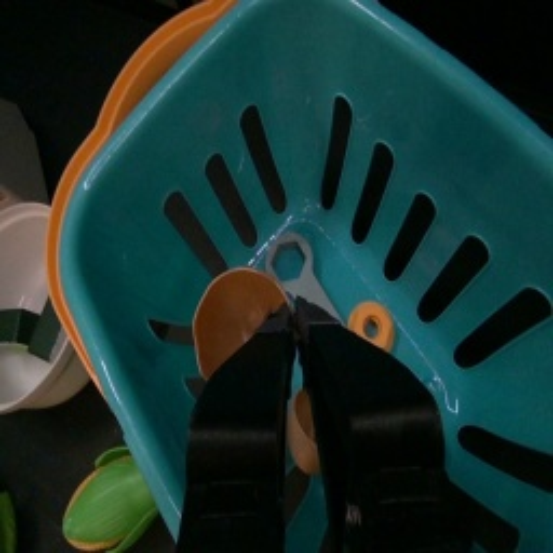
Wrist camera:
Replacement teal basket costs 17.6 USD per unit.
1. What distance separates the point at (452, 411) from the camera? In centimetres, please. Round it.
24 centimeters.
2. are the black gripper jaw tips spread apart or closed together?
The jaw tips are closed together.
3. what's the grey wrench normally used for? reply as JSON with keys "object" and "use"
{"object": "grey wrench", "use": "turning nuts and bolts"}
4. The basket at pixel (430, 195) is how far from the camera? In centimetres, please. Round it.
19 centimeters.
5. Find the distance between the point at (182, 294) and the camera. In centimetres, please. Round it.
23 centimeters.
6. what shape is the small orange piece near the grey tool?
It's a round ring with a hole in the middle.
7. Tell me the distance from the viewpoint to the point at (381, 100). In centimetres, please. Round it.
18 centimeters.
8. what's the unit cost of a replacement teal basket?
17.6 USD
